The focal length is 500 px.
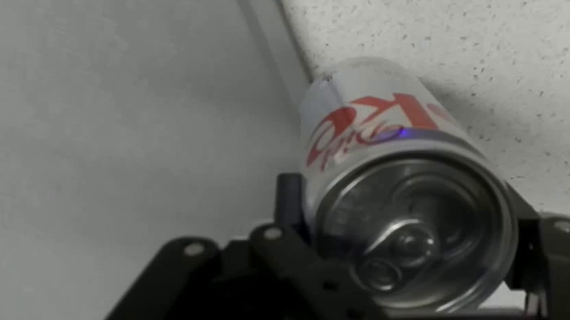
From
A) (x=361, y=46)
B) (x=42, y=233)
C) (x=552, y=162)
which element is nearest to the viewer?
(x=361, y=46)

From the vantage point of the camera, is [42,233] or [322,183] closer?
[322,183]

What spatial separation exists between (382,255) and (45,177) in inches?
9.31

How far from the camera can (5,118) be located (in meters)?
0.287

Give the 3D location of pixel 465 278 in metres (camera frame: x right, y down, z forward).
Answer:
(0.051, 0.033, 0.141)

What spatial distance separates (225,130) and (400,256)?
167 millimetres

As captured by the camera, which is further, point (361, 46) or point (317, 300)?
point (361, 46)

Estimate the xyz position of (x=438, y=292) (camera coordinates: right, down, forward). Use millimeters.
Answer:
(44, 38, 143)

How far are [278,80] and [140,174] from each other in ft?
0.334

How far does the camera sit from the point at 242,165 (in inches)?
11.68

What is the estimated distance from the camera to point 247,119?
28.3cm

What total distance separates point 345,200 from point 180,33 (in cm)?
16.4

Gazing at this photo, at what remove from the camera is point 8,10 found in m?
0.259

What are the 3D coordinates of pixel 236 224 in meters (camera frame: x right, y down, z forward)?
(-0.030, 0.040, 0.316)

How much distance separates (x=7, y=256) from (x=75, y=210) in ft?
0.205

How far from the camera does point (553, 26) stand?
0.257 m

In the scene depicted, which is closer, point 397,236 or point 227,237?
point 397,236

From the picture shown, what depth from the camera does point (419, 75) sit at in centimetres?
27.1

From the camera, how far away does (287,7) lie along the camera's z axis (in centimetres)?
25.7

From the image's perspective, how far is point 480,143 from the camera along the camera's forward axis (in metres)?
0.289

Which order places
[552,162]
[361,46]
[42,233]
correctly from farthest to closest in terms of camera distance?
[42,233]
[552,162]
[361,46]

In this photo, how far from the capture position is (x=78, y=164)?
299 mm
